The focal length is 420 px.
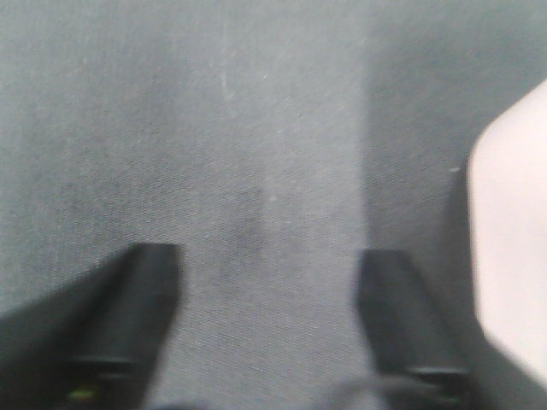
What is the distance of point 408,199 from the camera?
0.908ft

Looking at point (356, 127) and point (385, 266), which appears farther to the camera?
point (356, 127)

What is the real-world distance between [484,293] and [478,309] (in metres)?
0.014

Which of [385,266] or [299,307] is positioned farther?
[299,307]

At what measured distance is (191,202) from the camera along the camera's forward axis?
27.4 cm

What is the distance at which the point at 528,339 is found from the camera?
0.172 meters

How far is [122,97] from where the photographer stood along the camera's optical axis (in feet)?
0.946

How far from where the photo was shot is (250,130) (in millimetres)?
287

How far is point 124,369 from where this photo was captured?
75 mm

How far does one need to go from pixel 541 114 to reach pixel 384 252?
0.129 meters

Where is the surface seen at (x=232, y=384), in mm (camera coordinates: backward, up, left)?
(-243, -113, 18)

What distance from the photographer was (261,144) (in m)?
0.285

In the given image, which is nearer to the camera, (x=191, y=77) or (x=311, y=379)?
(x=311, y=379)

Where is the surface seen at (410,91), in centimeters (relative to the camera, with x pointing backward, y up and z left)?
(-29.7, 6.7, -10.3)

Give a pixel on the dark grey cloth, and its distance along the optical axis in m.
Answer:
[214, 128], 0.287 m

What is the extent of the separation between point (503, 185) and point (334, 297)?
112 millimetres

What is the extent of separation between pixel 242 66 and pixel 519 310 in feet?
0.719

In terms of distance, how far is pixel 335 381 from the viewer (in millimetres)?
239
